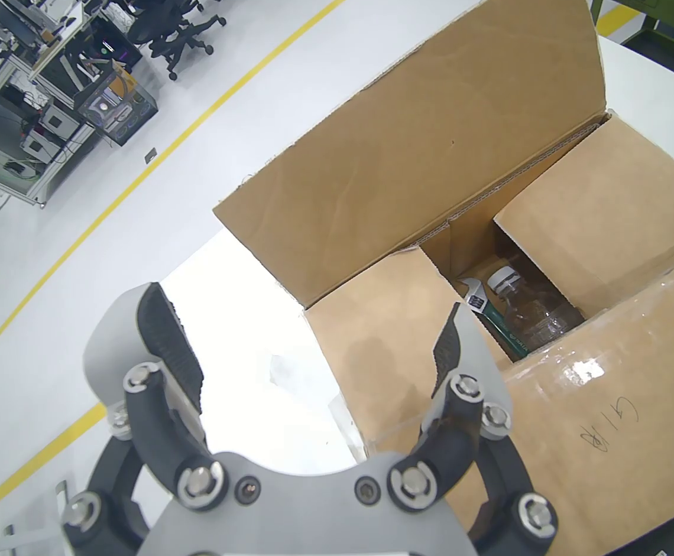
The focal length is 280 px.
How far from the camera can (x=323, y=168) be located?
21.4 cm

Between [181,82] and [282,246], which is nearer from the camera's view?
[282,246]

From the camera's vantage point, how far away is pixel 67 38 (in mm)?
1797

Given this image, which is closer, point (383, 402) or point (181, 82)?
point (383, 402)

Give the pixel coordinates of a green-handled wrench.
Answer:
[495, 325]

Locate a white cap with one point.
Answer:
(504, 277)

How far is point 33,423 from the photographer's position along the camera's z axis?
1514 millimetres

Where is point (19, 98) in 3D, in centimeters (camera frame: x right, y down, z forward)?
(-306.4, -176.3, 227.7)

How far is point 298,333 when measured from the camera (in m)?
0.444

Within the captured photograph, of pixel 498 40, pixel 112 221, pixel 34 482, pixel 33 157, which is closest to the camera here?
pixel 498 40

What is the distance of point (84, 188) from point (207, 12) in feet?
6.863

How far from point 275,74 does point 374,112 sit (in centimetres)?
205.8

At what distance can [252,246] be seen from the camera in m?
0.236

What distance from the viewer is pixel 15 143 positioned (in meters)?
2.225

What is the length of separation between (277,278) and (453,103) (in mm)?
191

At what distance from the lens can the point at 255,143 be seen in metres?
1.646

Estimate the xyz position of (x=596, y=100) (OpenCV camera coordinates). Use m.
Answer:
(0.207, -0.141, 0.225)

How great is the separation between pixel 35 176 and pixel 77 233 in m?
1.077

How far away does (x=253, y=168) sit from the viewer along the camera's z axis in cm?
156.9
